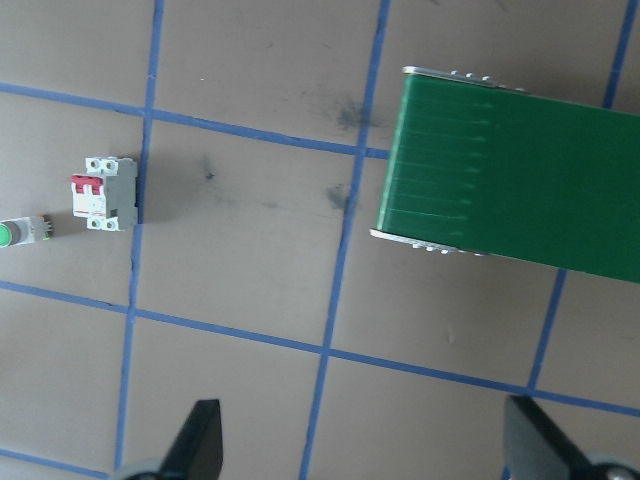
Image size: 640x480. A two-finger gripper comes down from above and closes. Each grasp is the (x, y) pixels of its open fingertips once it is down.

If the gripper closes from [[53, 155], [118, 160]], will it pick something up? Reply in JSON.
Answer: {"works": false, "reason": "slips"}

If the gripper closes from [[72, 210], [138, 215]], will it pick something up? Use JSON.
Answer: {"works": true}

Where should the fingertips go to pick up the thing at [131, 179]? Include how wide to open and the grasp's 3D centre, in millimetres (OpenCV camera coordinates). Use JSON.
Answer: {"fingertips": [[70, 188], [137, 192]], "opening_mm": 77, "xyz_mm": [-240, -51, 498]}

